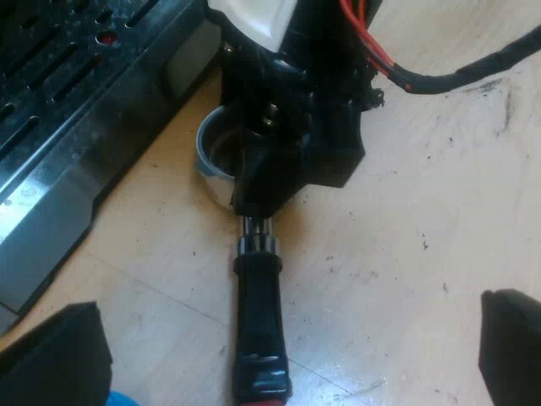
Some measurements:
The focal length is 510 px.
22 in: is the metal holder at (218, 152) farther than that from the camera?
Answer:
No
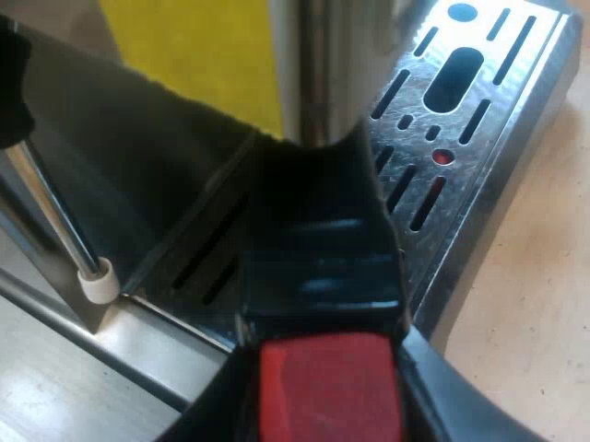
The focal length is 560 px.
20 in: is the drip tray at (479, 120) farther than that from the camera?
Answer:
No
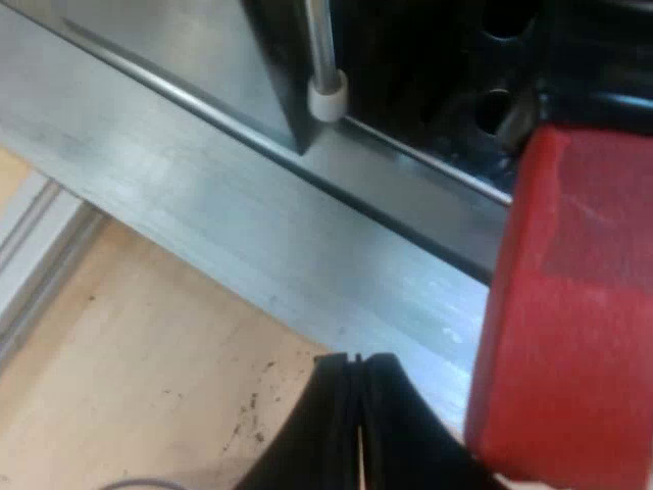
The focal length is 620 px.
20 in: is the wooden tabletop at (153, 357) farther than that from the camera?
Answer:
No
